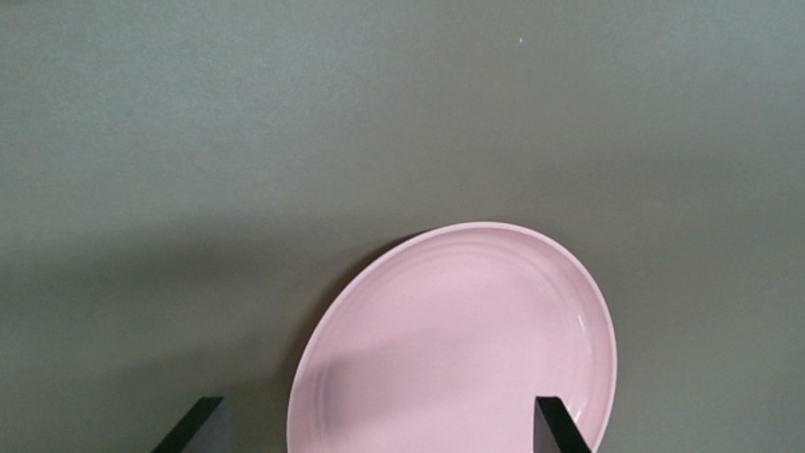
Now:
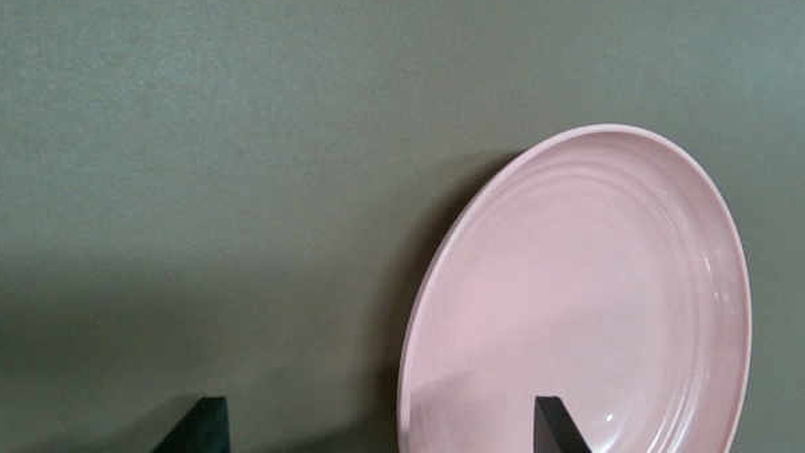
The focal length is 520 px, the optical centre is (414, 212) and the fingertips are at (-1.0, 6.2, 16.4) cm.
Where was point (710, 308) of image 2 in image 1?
[583, 356]
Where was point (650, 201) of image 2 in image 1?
[529, 276]
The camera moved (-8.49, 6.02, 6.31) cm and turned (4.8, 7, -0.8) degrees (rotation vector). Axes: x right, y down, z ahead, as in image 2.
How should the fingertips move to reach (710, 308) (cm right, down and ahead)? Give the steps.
Same point in image 1: (583, 356)
Lens distortion: small
Without the rotation = (583, 356) rotated by (-4.8, -7, 0.8) degrees = (516, 401)
Shift in x = 516 - 710 = -194 px
Pixels from centre = 516 - 414 = 102 px
Depth = (focal length * move right - pixels from centre * move ahead) / shift = (520 * (-8.49) - 102 * 6.31) / (-194) = (-4414.8 - 643.62) / (-194) = -5058.42 / (-194) = 26.1 cm
Right of the camera ≈ 15.1 cm
Down from the camera ≈ 4.8 cm
Offset = (right, down, depth) - fingertips = (15.1, 4.8, 26.1) - (-1.0, 6.2, 16.4) = (16.1, -1.4, 9.7) cm
Between the fingers? no
